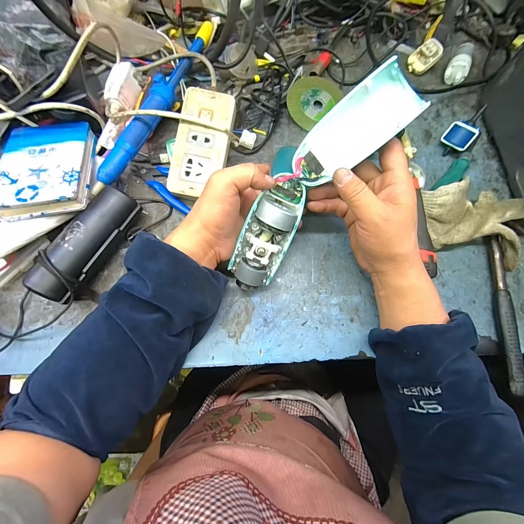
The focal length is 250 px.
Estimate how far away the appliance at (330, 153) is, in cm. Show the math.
Edge pixels: (403, 73), (228, 268)
Actual span ≈ 29.0 cm
Span in the image = √((403 - 228)² + (268 - 73)²) = 262 px
Depth = focal length · actual span / span in the image = 250 · 29.0 / 262 = 27.7 cm
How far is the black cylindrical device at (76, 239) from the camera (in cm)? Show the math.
Edge pixels: (132, 197), (37, 295)
Actual span ≈ 17.1 cm
Span in the image = √((132 - 37)² + (295 - 197)²) = 136 px
Depth = focal length · actual span / span in the image = 250 · 17.1 / 136 = 31.4 cm
